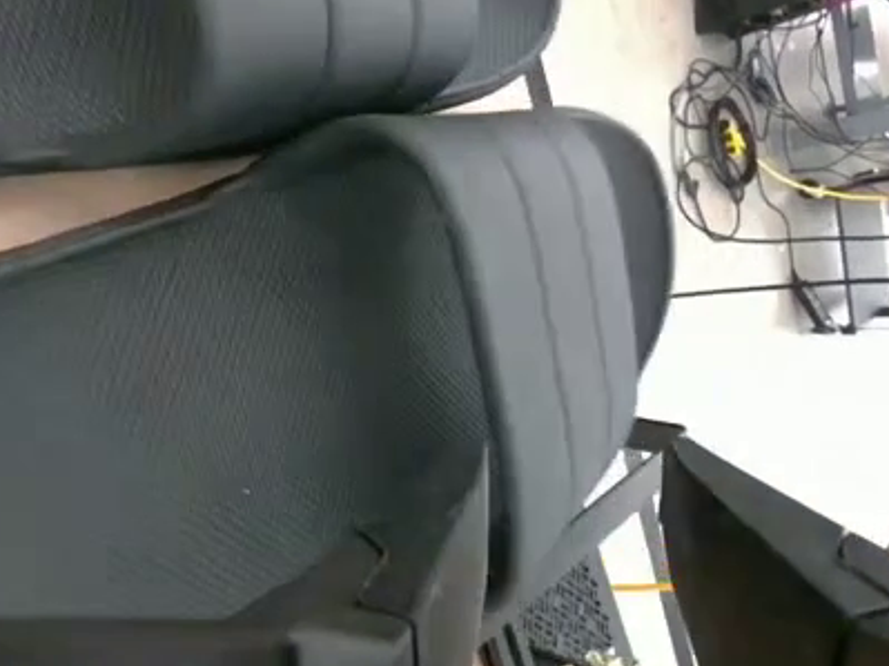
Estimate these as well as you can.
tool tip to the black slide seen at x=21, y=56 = 9.7 cm.
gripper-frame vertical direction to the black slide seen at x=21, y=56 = Up.
